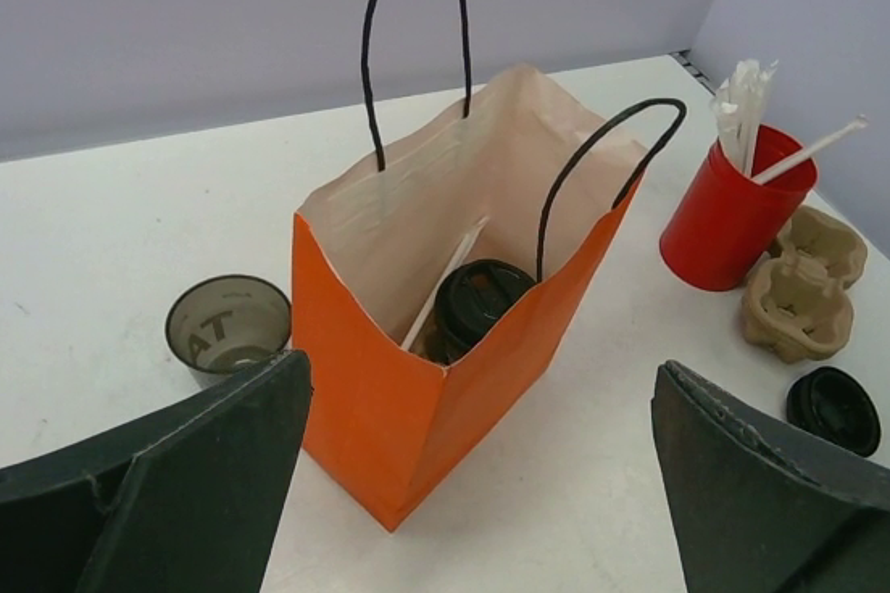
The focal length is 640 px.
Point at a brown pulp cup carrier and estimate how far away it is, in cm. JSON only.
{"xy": [802, 282], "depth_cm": 66.5}
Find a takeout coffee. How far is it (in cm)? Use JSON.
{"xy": [479, 295], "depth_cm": 48.6}
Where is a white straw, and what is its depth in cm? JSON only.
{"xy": [460, 252], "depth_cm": 51.4}
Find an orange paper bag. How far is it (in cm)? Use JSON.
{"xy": [424, 389], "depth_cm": 29.4}
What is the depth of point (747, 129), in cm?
61.0
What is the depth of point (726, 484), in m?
0.099
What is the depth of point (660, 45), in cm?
101.9
